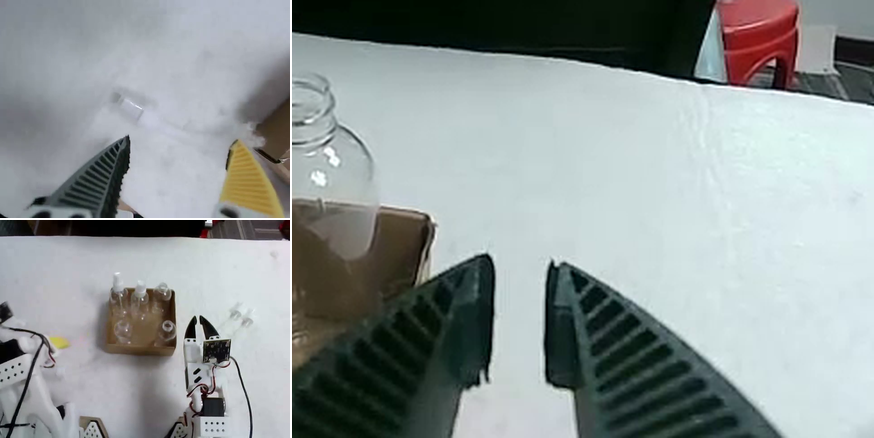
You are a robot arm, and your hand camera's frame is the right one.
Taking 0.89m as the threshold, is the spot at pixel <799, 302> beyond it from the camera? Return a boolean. False
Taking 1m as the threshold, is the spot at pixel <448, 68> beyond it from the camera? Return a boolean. False
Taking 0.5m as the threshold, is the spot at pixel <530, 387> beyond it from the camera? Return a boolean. False
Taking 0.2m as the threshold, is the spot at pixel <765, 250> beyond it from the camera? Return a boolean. True
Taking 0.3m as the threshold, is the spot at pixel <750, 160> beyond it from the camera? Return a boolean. True
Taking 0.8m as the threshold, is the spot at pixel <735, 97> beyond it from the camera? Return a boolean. False
